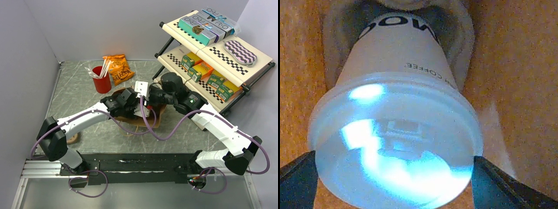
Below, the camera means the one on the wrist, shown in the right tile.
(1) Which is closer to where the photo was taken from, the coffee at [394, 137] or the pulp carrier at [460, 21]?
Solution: The coffee.
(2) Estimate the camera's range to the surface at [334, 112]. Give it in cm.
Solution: 13.2 cm.
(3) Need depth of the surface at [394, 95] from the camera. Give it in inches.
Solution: 5.0 in.
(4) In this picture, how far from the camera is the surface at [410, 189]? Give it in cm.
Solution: 15.1 cm.
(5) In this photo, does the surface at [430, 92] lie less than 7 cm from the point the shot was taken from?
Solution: No.
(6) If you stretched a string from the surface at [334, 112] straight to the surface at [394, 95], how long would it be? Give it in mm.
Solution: 28 mm.
